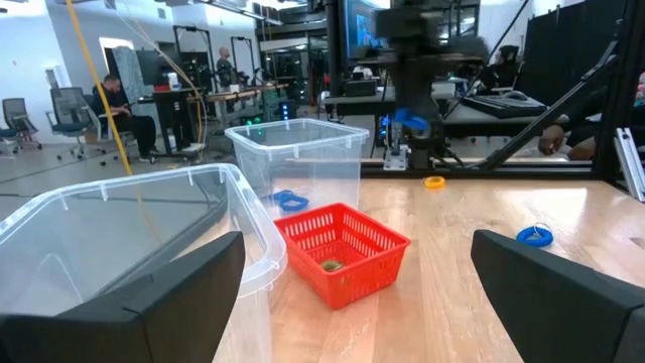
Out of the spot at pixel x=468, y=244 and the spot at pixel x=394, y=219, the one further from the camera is the spot at pixel x=394, y=219.
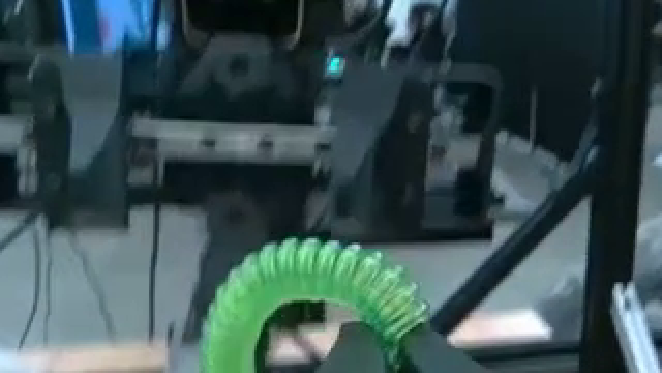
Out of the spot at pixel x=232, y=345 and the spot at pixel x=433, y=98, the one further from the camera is the spot at pixel x=433, y=98.
